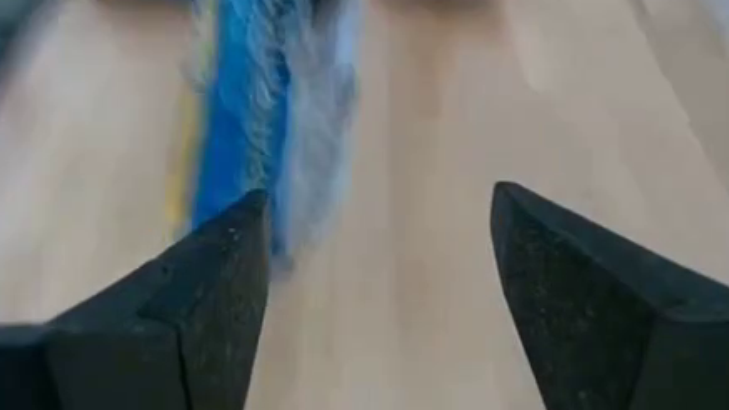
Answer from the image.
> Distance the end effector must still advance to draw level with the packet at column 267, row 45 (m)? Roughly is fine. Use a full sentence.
To be level with the packet at column 267, row 45, the gripper must still advance 0.05 metres.
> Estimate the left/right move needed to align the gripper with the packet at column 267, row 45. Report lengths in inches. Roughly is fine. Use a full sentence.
The lateral move that lines the hand up with the packet at column 267, row 45 is 1 inch left.
